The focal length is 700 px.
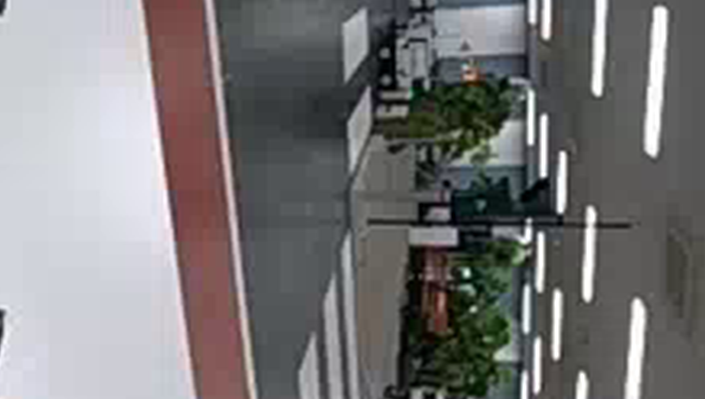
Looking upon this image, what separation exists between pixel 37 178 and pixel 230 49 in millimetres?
3051

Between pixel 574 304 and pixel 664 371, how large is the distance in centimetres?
391.6

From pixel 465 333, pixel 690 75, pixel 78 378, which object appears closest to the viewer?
pixel 78 378

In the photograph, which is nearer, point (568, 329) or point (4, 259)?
point (4, 259)

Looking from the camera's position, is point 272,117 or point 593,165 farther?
point 593,165

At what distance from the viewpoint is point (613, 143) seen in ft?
25.918

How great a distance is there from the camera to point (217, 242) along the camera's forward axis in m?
3.165

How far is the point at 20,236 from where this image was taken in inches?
12.60

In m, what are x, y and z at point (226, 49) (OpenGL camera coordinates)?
(-0.599, 0.712, -3.234)

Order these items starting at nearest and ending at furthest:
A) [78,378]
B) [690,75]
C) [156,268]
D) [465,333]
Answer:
[78,378], [156,268], [690,75], [465,333]

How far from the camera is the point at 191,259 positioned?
2.896 m

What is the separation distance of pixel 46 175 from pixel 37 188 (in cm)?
1.1

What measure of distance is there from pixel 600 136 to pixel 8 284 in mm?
8777

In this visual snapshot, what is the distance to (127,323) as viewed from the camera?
43.1 cm

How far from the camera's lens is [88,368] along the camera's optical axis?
0.385m

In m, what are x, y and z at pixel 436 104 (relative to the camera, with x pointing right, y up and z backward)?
(1.084, 1.279, -9.459)

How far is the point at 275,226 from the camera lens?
4132 millimetres

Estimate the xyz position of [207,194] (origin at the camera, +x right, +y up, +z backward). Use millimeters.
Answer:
(-644, 23, -3036)

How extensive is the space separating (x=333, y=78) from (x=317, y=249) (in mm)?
1584

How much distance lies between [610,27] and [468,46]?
6121 millimetres

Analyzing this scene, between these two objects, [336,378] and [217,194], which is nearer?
[217,194]

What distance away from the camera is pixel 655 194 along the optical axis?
636.9cm

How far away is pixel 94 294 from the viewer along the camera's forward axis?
391 millimetres
